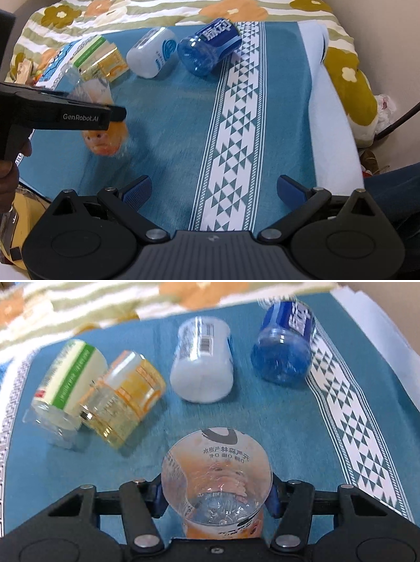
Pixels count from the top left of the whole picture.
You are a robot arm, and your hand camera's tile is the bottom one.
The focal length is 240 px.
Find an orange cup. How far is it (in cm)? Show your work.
Position in the image: (218, 484)
Opposite edges: (162, 486), (272, 480)
Span in pixels = √((272 - 162)² + (486 - 480)²) = 110 px
Actual span ≈ 5.5 cm
Distance from the camera = focal length · actual span / span in pixels = 240 · 5.5 / 110 = 12.0 cm
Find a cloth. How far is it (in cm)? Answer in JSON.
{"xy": [287, 426], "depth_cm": 23.7}
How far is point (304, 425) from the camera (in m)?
0.237
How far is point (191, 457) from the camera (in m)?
0.125
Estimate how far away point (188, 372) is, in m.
0.212
